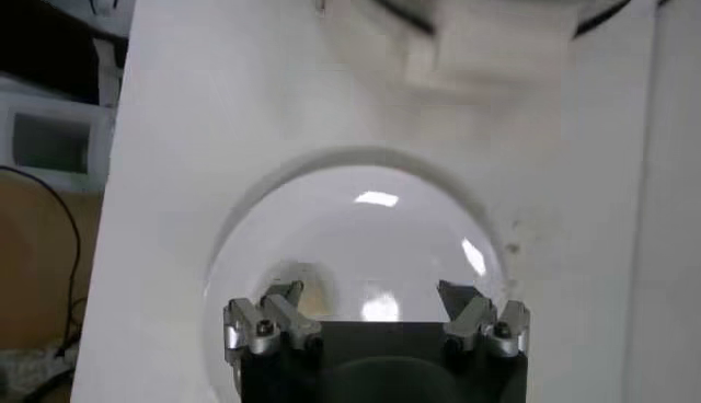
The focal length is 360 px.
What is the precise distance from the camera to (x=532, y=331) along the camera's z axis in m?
0.40

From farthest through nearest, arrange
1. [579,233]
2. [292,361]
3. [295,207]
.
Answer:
1. [579,233]
2. [295,207]
3. [292,361]

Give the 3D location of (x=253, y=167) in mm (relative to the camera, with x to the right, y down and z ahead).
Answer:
(-106, -38, 377)

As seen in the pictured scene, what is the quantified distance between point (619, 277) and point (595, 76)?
0.23 m

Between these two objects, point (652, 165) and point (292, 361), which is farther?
point (652, 165)

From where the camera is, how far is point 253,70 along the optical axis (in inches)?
14.95

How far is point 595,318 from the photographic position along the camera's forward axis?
0.40m

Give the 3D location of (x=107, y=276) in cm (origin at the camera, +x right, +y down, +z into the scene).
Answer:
(-25.2, 7.5, 36.3)

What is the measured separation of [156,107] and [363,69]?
0.22m

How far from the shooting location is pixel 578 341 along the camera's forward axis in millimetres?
397

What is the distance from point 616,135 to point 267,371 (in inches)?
17.77

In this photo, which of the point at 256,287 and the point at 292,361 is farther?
the point at 256,287

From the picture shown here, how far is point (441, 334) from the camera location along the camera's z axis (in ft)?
0.51

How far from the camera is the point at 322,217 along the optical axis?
0.37 meters

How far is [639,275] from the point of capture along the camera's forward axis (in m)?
0.40

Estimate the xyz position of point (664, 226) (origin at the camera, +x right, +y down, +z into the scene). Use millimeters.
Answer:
(338, 25, 388)

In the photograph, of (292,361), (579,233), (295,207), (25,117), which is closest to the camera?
(292,361)

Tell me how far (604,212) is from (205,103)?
17.90 inches

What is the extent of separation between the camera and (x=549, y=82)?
40.3 centimetres

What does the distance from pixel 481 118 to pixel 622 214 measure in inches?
7.69

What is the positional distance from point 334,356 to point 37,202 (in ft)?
3.79

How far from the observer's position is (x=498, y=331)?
0.15 m
